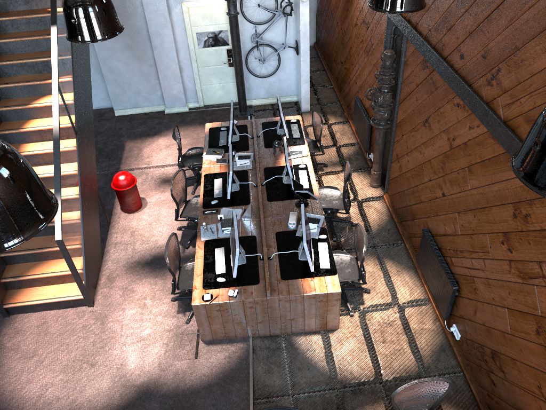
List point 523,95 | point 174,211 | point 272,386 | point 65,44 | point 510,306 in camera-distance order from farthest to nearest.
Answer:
point 174,211, point 65,44, point 272,386, point 510,306, point 523,95

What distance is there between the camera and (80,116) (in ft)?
22.4

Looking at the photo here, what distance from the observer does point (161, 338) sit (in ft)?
19.7

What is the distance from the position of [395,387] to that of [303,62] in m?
6.47

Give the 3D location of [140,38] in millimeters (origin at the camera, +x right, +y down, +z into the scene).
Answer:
(-2676, -3354, 9549)

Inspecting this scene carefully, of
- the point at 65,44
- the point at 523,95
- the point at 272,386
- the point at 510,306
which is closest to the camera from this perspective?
the point at 523,95

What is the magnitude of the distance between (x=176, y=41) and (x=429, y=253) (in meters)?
6.69

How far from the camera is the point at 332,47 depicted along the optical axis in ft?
35.6

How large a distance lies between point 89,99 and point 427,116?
5032 millimetres

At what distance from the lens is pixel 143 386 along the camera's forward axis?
5501 mm

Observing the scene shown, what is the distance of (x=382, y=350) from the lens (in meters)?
5.70

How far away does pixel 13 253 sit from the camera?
20.9 feet

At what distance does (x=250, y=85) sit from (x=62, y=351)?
21.5 feet

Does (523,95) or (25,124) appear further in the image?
(25,124)

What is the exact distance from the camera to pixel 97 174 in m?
8.82

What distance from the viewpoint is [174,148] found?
9.36 metres

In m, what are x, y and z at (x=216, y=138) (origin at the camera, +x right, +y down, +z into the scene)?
(-0.97, -1.16, 8.18)

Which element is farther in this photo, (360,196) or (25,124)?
(360,196)

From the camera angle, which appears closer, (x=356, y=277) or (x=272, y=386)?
(x=272, y=386)

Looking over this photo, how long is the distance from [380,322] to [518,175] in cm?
434

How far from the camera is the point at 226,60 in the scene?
394 inches

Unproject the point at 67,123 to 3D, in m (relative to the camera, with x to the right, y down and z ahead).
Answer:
(-2.75, -1.10, 6.35)

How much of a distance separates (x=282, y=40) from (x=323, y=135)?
2.16 metres
